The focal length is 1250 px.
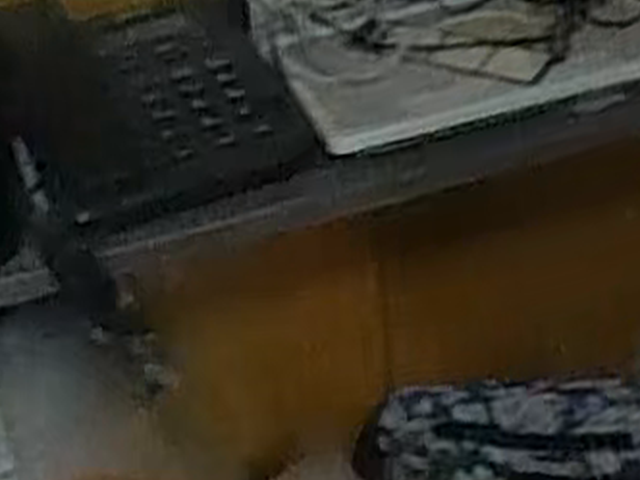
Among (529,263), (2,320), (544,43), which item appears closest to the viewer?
(2,320)

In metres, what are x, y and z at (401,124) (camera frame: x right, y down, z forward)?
(0.045, -0.064, 0.706)

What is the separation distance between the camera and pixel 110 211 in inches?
26.44

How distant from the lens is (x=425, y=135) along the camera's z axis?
28.07 inches

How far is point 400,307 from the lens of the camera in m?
1.03

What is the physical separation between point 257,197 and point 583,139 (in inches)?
7.98

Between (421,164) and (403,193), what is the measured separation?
0.02m

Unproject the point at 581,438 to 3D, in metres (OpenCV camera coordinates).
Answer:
(0.218, 0.168, 1.093)

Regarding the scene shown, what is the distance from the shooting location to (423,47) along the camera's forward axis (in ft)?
2.52

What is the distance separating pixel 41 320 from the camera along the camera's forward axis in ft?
2.24

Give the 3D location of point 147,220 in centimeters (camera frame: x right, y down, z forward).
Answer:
(-9.5, -1.1, 68.2)

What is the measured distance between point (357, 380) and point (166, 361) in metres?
0.46

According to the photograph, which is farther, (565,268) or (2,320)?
(565,268)

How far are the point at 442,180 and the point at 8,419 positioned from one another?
28.2 cm

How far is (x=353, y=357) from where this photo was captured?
1100 mm

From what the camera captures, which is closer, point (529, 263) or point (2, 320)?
point (2, 320)

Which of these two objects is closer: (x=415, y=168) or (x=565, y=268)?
(x=415, y=168)

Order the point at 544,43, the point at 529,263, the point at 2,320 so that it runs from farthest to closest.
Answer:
the point at 529,263
the point at 544,43
the point at 2,320

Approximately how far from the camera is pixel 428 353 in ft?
3.81

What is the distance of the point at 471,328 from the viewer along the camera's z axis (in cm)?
113.7

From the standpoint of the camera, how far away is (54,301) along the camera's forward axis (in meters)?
0.69

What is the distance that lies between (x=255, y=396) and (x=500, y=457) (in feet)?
0.68

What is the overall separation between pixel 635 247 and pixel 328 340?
0.893ft
